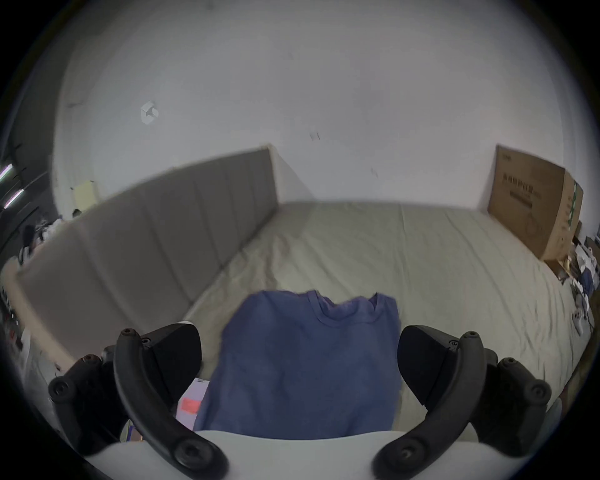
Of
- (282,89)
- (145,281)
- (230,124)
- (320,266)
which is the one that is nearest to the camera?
(145,281)

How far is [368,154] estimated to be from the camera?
2.834 feet

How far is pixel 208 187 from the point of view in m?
0.474

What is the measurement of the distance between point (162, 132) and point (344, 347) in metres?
1.742

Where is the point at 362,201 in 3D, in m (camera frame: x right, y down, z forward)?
(0.365, -0.233, 0.984)

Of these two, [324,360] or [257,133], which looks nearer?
[324,360]

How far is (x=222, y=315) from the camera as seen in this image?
390 millimetres

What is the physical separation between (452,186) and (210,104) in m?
1.625

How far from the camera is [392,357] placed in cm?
25.6

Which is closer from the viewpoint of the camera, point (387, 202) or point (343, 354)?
point (343, 354)

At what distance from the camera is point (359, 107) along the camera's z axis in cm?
73.8

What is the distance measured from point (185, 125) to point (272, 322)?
1.386m

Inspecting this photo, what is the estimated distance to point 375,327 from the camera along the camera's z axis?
321mm

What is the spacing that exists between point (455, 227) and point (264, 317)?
86.1cm

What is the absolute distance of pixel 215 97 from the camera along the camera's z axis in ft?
2.649

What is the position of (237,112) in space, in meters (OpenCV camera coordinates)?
(-0.378, -0.777, 0.856)

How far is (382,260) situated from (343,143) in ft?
2.270

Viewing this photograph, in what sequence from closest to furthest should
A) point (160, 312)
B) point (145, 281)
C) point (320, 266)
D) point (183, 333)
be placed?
point (183, 333) < point (145, 281) < point (160, 312) < point (320, 266)

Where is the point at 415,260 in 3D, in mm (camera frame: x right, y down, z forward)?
(360, 61, 479)

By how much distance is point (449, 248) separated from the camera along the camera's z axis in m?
0.498

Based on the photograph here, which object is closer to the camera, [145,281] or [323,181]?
[145,281]

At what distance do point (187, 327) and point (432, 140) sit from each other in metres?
1.197

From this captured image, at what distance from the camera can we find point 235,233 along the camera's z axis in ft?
2.042
